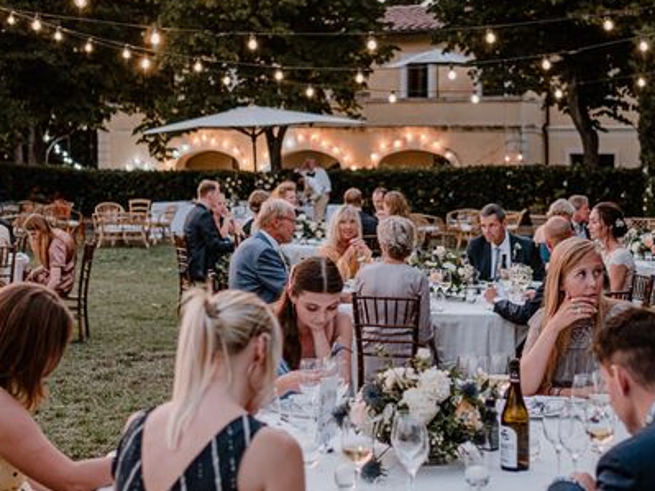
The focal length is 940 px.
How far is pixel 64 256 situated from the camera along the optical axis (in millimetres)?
10062

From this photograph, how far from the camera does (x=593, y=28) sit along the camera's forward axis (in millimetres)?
24635

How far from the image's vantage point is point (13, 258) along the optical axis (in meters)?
9.62

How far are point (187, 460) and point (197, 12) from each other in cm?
2508

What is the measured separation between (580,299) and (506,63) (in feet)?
73.2

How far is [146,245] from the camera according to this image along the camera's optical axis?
2214 centimetres

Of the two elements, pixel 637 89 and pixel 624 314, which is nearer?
pixel 624 314

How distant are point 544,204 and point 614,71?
18.0 feet

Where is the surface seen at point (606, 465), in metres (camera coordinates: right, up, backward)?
(0.66, -0.52, -2.21)

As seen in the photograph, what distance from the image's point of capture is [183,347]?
2.35 meters

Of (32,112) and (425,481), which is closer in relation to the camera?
(425,481)

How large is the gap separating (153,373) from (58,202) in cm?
1458

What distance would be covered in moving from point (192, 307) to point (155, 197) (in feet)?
83.1

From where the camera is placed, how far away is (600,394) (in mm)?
3224

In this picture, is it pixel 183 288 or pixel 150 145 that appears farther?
pixel 150 145

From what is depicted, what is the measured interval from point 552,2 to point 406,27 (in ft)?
36.2

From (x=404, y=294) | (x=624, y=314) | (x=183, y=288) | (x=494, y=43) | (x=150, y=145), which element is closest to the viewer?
(x=624, y=314)

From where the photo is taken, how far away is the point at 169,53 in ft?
86.2

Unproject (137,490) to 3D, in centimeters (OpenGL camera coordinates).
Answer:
(-45, -59, -232)

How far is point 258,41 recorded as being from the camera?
26.7m

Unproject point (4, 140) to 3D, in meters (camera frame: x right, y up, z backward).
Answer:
(-9.08, 2.98, -27.22)

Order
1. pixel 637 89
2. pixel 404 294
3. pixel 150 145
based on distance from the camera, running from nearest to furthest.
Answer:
pixel 404 294, pixel 637 89, pixel 150 145

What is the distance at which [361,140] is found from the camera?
3436 centimetres
